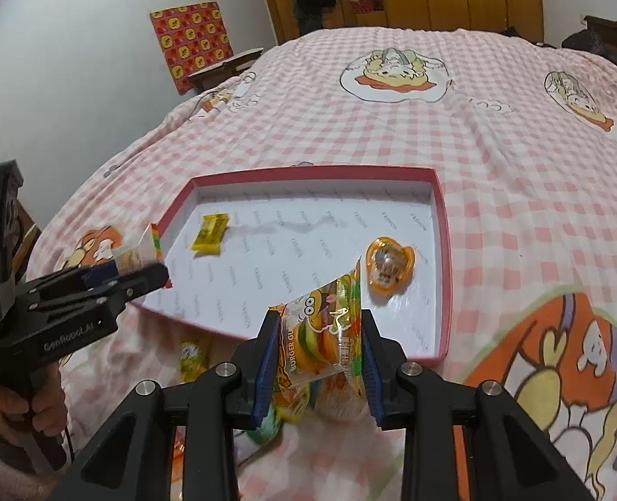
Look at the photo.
<question>closer to camera: the burger gummy bag near (325, 340) or the spot at (434, 354)?</question>
<answer>burger gummy bag near (325, 340)</answer>
<question>Camera-to-spot at (204, 264) range (m)? Leave out the unit.</question>
<answer>0.257</answer>
<question>Depth estimate for the spot at (368, 39), please. (Unit: m) Leave out the unit.</question>
<answer>0.645</answer>
<question>Depth of the spot at (460, 72) from the viewer (m)? Leave out the unit.</question>
<answer>0.485</answer>
<question>Based on this photo, what's the distance between the spot at (121, 283) and the burger gummy bag near (325, 340) (m)? Leave out the unit.</question>
<answer>0.143</answer>
<question>Range to the spot at (417, 36) (m)? Leave out the unit.</question>
<answer>0.606</answer>
<question>How far does the spot at (121, 283) lie from the point of view of this shot (m)? Leave out the unit.</question>
<answer>0.152</answer>
